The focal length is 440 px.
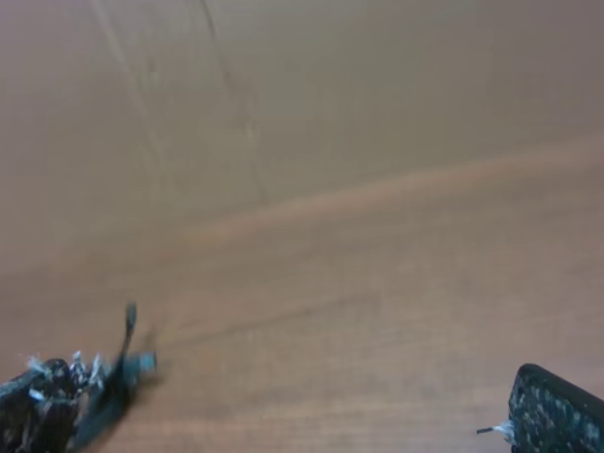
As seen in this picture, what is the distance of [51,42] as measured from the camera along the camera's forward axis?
0.583 m

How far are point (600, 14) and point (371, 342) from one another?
478mm

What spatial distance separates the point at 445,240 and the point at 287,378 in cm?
21.5

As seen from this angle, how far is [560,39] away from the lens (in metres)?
0.519

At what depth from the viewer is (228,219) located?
2.136ft

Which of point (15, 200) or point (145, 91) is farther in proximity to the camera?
point (15, 200)

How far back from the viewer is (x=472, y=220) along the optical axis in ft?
1.507

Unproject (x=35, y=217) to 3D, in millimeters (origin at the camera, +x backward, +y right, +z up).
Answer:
(-719, -444, 15)

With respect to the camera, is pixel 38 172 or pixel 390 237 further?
pixel 38 172

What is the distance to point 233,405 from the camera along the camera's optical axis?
33.0cm

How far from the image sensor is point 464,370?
0.977 feet

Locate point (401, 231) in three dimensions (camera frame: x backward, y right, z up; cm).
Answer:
(-48.0, 11.0, -0.5)

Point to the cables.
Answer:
[125,355]

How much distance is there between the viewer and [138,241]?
2.202ft

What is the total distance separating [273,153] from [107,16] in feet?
0.915

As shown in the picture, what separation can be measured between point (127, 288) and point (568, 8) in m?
0.629

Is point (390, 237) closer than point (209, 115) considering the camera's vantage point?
Yes

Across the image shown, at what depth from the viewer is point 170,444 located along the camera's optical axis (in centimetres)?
31.3
